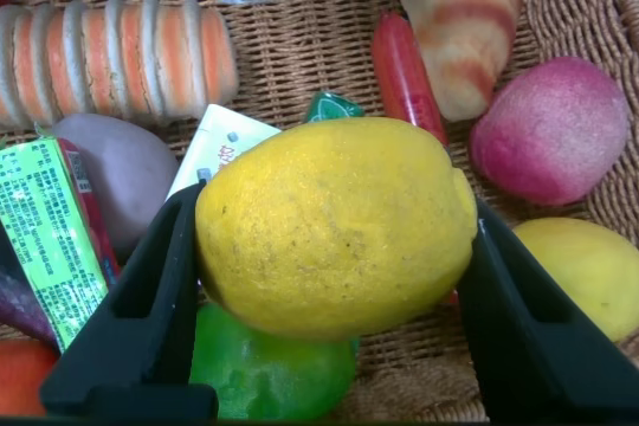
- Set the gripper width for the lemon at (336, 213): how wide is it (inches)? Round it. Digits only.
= 3
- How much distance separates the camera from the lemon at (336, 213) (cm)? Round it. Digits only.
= 8
